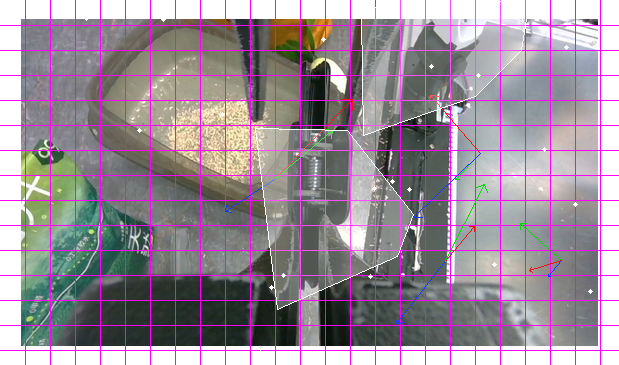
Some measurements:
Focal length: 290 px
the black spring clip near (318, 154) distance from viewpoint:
117 mm
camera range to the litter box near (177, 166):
384 mm
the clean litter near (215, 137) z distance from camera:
476 mm
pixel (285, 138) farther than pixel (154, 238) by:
80 mm
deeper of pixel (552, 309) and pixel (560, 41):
pixel (560, 41)
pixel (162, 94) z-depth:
512 mm
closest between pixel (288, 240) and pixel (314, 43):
pixel (288, 240)
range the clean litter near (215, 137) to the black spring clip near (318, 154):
398 mm
